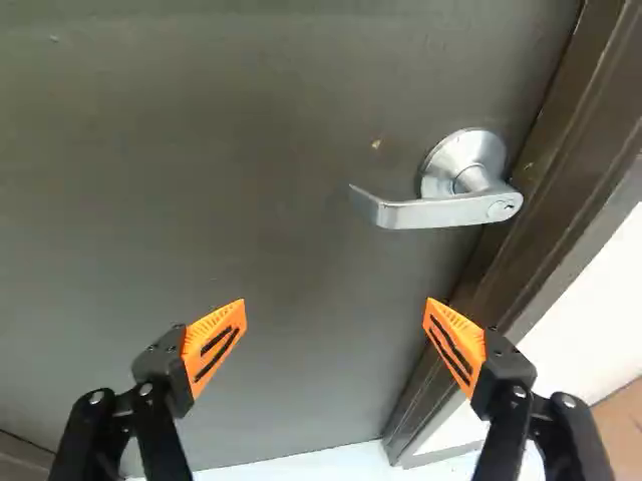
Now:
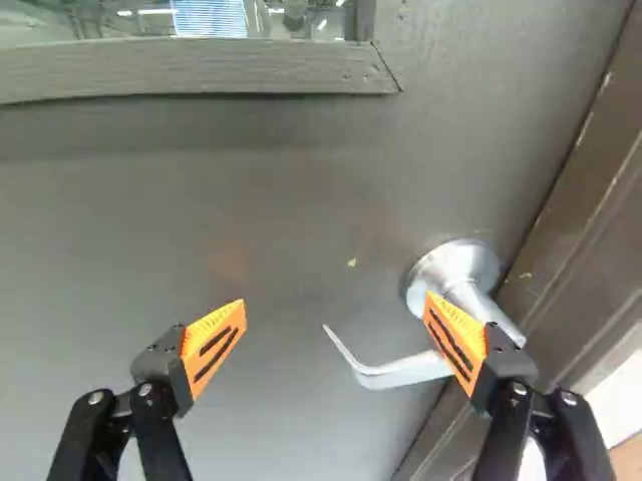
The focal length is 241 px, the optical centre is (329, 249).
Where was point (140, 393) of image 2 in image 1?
on the gripper
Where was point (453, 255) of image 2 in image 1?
[463, 142]
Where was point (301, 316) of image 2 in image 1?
[327, 202]
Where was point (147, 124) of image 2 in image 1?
out of view
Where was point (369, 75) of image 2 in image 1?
out of view
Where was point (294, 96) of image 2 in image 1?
out of view
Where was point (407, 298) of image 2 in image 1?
[422, 184]
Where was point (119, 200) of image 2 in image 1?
[189, 65]
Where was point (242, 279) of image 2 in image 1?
[281, 156]
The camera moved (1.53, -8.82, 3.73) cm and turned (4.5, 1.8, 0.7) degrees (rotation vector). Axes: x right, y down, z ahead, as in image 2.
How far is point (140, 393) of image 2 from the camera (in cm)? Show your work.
Match in image 1: it moves with the camera, so can't triangulate
Depth ≈ 9.8 cm
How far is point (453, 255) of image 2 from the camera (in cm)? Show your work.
Match in image 1: (463, 142)
Lens distortion: small
Without the rotation = (463, 142) rotated by (-4.5, -1.8, -0.7) degrees = (448, 164)
Shift in y = 164 − 255 = -91 px
Pixels from centre = 164 − 249 = -85 px
Depth = (focal length × move down − pixels from centre × move ahead) ÷ shift = (241 × (-8.82) − (-85) × 3.73) ÷ (-91) = (-2125.62 − (-317.05)) ÷ (-91) = -1808.57 ÷ (-91) = 19.9 cm
